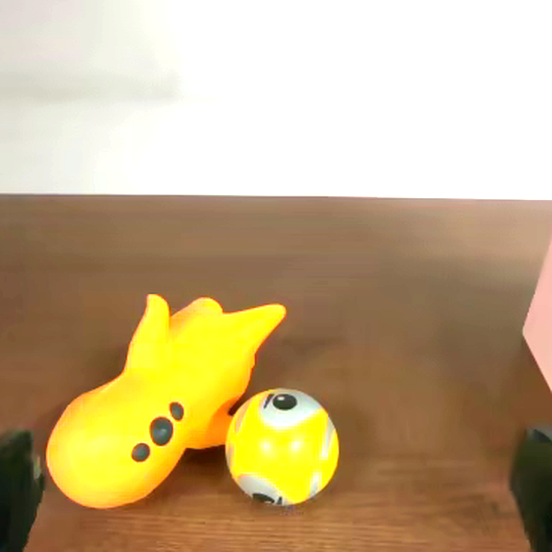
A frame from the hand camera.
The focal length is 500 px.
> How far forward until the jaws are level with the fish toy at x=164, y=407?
approximately 12.6 centimetres
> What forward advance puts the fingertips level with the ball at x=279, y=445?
approximately 10.9 centimetres
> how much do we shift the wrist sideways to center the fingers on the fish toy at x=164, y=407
left: 5.8 centimetres
